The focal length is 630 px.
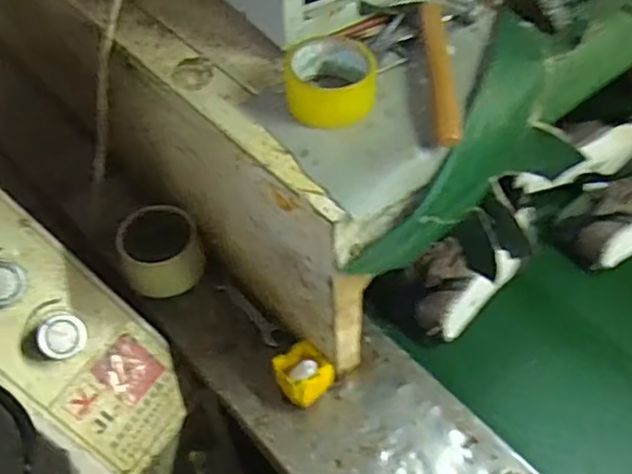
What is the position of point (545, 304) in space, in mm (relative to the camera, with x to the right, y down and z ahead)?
(365, 107, 989)

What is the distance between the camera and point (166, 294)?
2.955 feet

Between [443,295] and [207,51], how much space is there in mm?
458

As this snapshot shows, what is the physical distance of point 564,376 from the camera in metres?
0.92

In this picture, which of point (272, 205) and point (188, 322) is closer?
point (272, 205)

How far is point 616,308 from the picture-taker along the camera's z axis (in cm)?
98.8

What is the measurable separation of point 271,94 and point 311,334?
310 mm

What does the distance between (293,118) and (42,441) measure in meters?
0.51

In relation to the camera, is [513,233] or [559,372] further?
[559,372]

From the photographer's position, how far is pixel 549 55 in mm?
708

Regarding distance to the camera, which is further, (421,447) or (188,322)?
(188,322)

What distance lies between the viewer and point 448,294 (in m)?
0.89

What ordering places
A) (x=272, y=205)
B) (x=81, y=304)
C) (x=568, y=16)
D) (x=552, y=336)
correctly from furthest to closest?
(x=552, y=336) → (x=81, y=304) → (x=568, y=16) → (x=272, y=205)

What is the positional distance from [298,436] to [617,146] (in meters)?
0.72

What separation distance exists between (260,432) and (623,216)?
0.64 m

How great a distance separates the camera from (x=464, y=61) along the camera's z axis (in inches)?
27.88

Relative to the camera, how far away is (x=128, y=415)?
860 millimetres

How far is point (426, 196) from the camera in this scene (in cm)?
65.3

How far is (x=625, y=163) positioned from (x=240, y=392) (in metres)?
0.78

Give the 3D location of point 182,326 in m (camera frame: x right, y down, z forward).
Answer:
(-0.192, 0.128, 0.903)

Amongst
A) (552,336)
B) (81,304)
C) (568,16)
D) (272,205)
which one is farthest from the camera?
(552,336)

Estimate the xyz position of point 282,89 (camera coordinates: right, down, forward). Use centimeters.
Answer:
(-3.6, -16.1, 68.3)

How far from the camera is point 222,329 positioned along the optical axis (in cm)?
90.8
